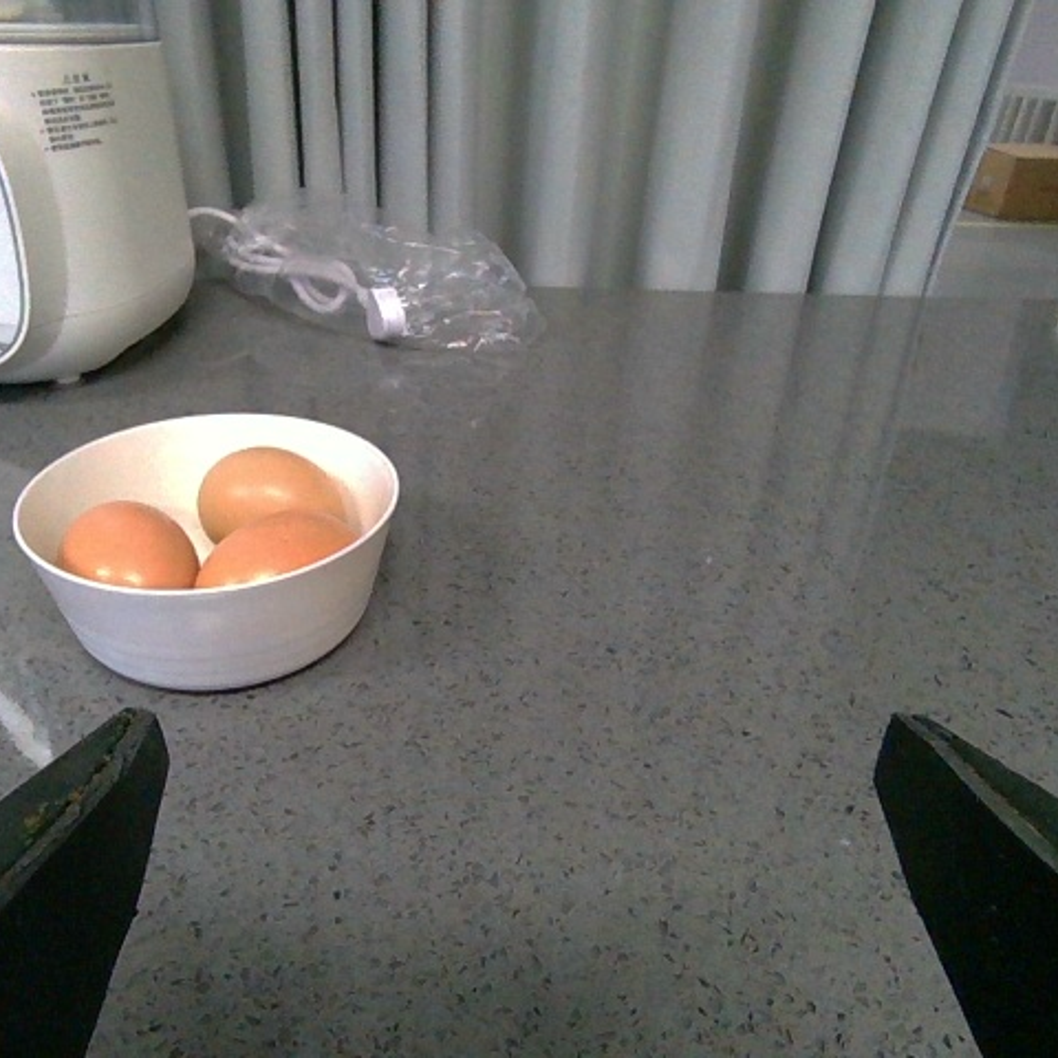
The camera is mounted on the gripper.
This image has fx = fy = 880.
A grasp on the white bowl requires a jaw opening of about 103 mm.
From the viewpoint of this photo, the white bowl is 243 mm away.
